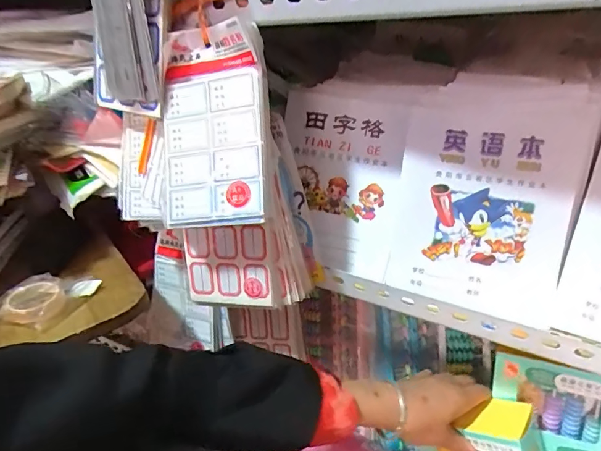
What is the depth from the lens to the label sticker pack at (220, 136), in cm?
35.6
